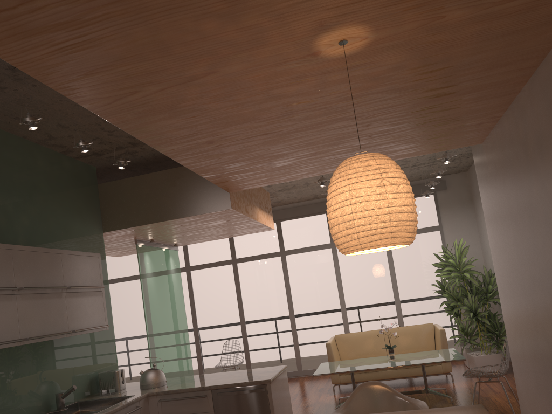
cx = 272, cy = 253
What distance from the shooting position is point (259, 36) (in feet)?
7.12

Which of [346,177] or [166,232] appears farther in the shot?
[166,232]

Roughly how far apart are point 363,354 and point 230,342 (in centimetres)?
298

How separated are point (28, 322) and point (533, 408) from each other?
4.37m

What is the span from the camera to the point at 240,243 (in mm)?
9703

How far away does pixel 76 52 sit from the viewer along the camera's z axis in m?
2.08

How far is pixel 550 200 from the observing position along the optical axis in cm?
313

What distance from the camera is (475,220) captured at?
8744 mm

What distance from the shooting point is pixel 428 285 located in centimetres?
885

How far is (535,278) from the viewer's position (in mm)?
3697

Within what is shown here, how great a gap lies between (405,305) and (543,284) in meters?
5.47

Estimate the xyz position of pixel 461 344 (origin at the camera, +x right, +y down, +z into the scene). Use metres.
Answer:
(3.44, 1.66, 8.66)

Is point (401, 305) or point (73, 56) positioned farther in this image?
point (401, 305)

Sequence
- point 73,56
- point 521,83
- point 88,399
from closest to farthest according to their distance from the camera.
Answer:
point 73,56 → point 521,83 → point 88,399

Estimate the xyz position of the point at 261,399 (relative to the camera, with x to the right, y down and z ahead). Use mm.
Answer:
(-97, 1295, 4223)

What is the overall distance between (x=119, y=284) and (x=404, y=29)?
29.7ft

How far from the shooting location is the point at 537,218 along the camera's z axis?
3419 mm

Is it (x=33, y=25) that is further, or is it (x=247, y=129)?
(x=247, y=129)

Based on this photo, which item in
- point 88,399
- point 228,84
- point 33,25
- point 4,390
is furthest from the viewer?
point 88,399

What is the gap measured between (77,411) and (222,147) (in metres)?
2.85

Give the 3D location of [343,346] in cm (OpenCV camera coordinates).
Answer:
(117, 156, 790)

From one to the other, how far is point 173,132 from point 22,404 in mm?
2572

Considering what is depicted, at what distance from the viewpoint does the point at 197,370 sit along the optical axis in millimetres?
9748
